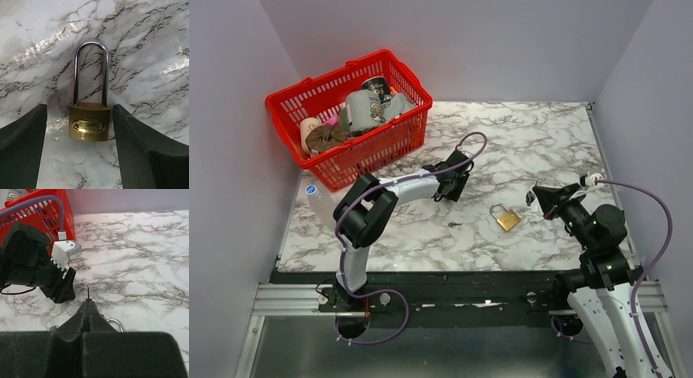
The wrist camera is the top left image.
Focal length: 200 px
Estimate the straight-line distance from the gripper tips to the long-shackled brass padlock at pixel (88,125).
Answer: The long-shackled brass padlock at pixel (88,125) is 15mm away.
